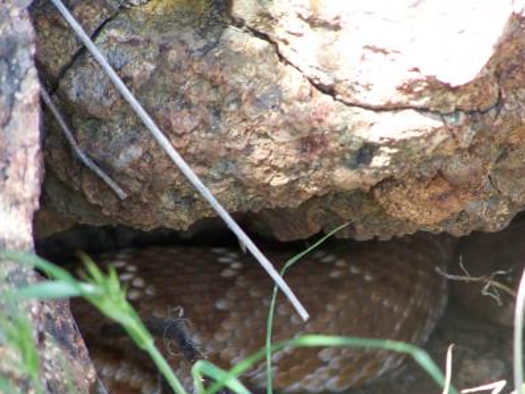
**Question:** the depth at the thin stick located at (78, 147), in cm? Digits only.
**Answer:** 51.3

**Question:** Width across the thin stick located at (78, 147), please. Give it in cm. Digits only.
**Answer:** 0.3

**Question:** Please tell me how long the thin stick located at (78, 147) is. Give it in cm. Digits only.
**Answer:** 5.2

